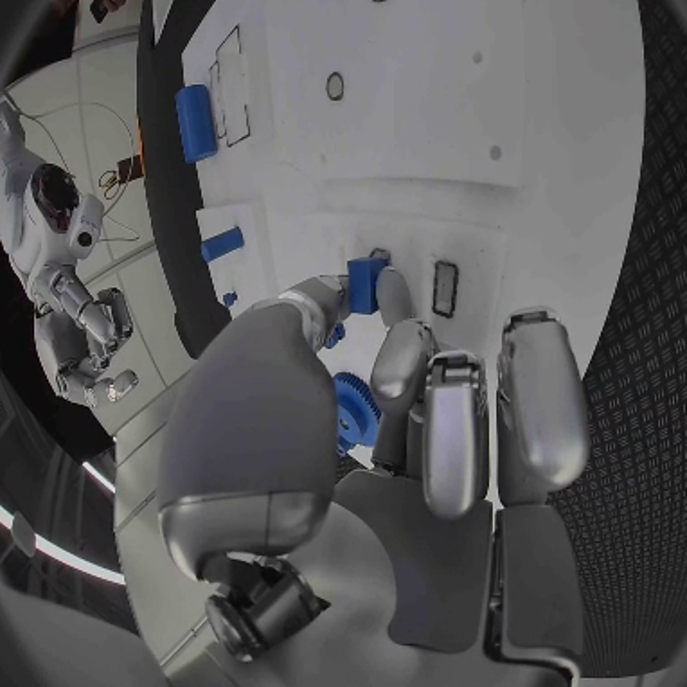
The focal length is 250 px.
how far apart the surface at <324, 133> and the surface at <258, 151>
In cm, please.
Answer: 8.7 cm.
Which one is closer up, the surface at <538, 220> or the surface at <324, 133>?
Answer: The surface at <538, 220>.
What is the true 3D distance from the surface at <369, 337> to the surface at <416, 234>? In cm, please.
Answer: 7.7 cm.
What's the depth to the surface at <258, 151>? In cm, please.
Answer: 17.5 cm.
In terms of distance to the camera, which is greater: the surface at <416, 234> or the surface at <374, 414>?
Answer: The surface at <374, 414>.
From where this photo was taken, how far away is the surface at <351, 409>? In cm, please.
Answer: 19.8 cm.
